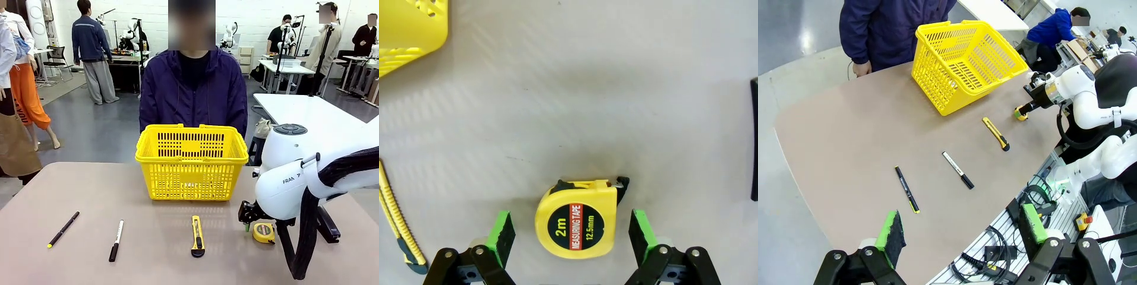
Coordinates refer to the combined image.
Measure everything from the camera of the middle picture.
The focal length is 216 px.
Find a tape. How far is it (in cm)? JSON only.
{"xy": [576, 218], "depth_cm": 14.2}
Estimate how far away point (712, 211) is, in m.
0.167
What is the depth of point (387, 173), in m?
0.160
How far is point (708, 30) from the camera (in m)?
0.129
